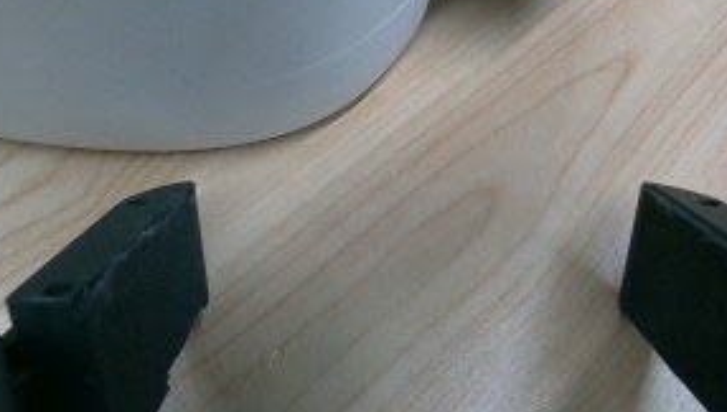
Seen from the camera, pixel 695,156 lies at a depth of 12 centimeters.
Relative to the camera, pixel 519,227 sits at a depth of 11 centimeters.
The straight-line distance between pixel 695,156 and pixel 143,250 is 11 centimeters.
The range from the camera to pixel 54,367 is 7 centimeters.
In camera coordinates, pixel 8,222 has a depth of 11 centimeters.
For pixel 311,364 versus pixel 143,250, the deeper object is pixel 311,364.
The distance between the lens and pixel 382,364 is 10 centimeters.
